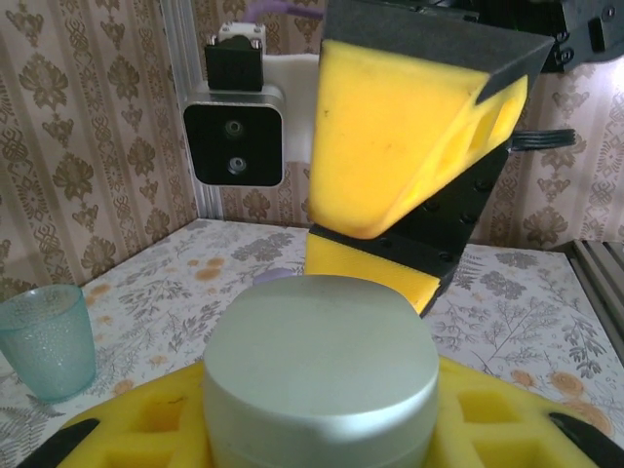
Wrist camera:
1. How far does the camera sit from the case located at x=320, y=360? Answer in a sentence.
The case located at x=320, y=360 appears at a camera distance of 5.6 cm.
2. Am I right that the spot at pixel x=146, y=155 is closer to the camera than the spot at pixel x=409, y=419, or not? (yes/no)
No.
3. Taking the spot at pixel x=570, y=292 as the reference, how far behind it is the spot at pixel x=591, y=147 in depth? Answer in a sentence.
The spot at pixel x=591, y=147 sits deeper in the scene than the spot at pixel x=570, y=292, by 8.2 cm.
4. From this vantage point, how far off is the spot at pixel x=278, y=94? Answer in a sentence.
The spot at pixel x=278, y=94 sits 15.8 cm from the camera.
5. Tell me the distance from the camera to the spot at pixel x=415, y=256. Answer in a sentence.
The depth of the spot at pixel x=415, y=256 is 15.6 cm.
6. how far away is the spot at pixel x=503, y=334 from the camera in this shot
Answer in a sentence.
In camera coordinates, the spot at pixel x=503, y=334 has a depth of 43.2 cm.
